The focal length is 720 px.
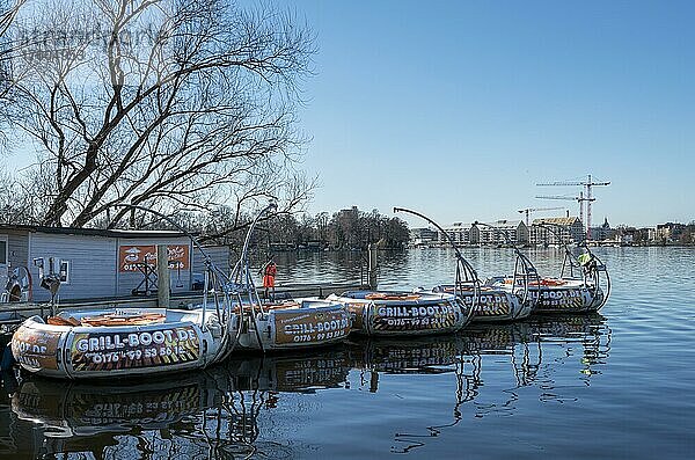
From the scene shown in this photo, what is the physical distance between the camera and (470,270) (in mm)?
24109

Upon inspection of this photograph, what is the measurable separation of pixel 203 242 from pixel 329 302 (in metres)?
11.9

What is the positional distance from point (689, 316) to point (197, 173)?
67.1ft

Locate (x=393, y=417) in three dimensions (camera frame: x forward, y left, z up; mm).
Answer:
(12570, -794, -3255)

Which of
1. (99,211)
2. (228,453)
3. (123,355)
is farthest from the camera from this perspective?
(99,211)

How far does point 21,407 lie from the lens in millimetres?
13195

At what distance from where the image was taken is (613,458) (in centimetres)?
1025

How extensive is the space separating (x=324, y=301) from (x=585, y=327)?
10.0 metres

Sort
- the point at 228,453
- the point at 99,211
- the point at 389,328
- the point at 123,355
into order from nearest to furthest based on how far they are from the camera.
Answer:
1. the point at 228,453
2. the point at 123,355
3. the point at 389,328
4. the point at 99,211

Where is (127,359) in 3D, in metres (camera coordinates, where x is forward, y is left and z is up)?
(14.99, 4.54, -2.68)

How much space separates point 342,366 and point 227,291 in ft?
11.1

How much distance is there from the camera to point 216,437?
37.0 ft

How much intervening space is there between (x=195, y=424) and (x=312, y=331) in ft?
24.3

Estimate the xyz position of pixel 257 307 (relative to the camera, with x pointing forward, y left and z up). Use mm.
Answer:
(19203, 2379, -2057)

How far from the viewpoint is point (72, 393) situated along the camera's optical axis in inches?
563

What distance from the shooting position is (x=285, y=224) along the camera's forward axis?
40.6 m

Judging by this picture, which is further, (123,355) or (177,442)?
(123,355)

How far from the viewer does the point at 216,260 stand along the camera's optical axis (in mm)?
30438

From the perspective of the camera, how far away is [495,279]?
3180 cm

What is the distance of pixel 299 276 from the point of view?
189 ft

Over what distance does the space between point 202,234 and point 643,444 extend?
22822 mm

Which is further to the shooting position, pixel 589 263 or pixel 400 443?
pixel 589 263

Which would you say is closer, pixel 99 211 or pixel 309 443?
pixel 309 443
